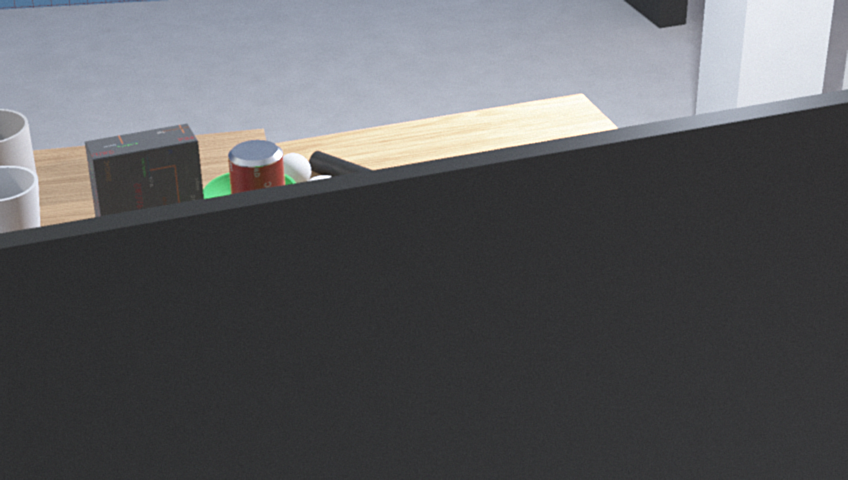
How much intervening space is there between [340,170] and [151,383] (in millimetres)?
656

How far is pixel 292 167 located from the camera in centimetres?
163.1

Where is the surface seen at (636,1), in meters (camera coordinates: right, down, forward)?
(0.581, -0.652, 4.079)

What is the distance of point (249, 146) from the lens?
4.763 feet

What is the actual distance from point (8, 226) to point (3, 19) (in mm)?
2852

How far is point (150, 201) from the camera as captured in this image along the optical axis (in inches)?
53.06

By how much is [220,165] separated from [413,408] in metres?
0.668

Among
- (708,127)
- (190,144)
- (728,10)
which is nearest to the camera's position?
(708,127)

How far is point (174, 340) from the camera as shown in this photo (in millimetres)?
1020

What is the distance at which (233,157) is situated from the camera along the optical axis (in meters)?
1.434

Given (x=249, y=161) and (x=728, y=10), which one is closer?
(x=249, y=161)

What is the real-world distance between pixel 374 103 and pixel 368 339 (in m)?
2.563

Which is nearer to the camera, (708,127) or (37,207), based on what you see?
(708,127)

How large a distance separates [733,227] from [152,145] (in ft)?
1.707

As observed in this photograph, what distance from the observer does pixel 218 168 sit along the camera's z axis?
170.3 cm

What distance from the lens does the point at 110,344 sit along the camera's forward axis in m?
1.005

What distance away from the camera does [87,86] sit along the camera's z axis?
3.713 m

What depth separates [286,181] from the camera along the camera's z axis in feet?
5.273

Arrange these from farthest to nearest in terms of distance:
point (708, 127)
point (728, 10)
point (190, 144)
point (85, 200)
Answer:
point (728, 10)
point (85, 200)
point (190, 144)
point (708, 127)

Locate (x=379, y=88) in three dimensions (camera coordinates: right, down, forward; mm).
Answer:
(-110, -373, 3678)

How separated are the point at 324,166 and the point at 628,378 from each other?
59.5 cm

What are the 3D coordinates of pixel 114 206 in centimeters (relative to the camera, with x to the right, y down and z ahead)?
(-27.7, -3.0, 133.7)
